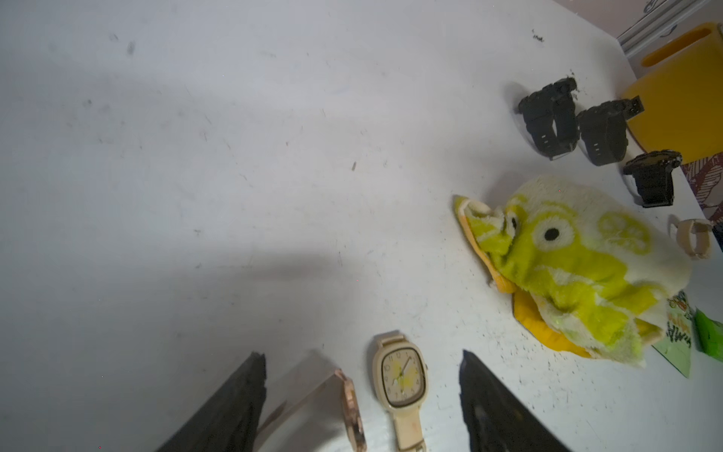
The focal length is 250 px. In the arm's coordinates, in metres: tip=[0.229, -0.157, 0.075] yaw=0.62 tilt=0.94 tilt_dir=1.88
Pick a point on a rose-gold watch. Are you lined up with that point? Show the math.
Rose-gold watch: at (349, 411)
Where the gripper would land, going straight down: (318, 355)
Gap right in the image ≈ 0.009 m
Gap up in the image ≈ -0.020 m
Image right, in the arm's axes = (cos(yaw), sin(yaw)) = (cos(0.62), sin(0.62)) = (0.814, 0.581)
Image up, in the arm's axes = (-sin(yaw), cos(yaw)) = (-0.581, 0.814)
Move = gap right × image right + gap up × image up = 0.009 × (0.814, 0.581) + (-0.020) × (-0.581, 0.814) = (0.019, -0.011) m
Target = tip + move = (0.229, -0.157) + (0.019, -0.011) = (0.248, -0.168) m
Distance to move = √(0.019² + (-0.011)²) = 0.022 m
Lined up (within 0.02 m)? 0.022 ≥ 0.02, so no
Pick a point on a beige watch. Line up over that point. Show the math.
Beige watch: at (400, 382)
Where the gripper would land, going straight down: (318, 355)
Gap right in the image ≈ 0.048 m
Gap up in the image ≈ -0.013 m
Image right, in the arm's axes = (cos(yaw), sin(yaw)) = (cos(0.62), sin(0.62)) = (0.814, 0.581)
Image up, in the arm's axes = (-sin(yaw), cos(yaw)) = (-0.581, 0.814)
Move = gap right × image right + gap up × image up = 0.048 × (0.814, 0.581) + (-0.013) × (-0.581, 0.814) = (0.047, 0.017) m
Target = tip + move = (0.229, -0.157) + (0.047, 0.017) = (0.276, -0.140) m
Distance to move = √(0.047² + 0.017²) = 0.050 m
Lined up already (within 0.02 m)? 0.050 ≥ 0.02, so no
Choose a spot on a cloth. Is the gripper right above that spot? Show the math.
Cloth: at (578, 281)
Where the gripper would land, going straight down: (318, 355)
Gap right in the image ≈ 0.151 m
Gap up in the image ≈ 0.040 m
Image right, in the arm's axes = (cos(yaw), sin(yaw)) = (cos(0.62), sin(0.62)) = (0.814, 0.581)
Image up, in the arm's axes = (-sin(yaw), cos(yaw)) = (-0.581, 0.814)
Move = gap right × image right + gap up × image up = 0.151 × (0.814, 0.581) + 0.040 × (-0.581, 0.814) = (0.100, 0.120) m
Target = tip + move = (0.229, -0.157) + (0.100, 0.120) = (0.329, -0.037) m
Distance to move = √(0.100² + 0.120²) = 0.156 m
Lined up (within 0.02 m)? 0.156 ≥ 0.02, so no
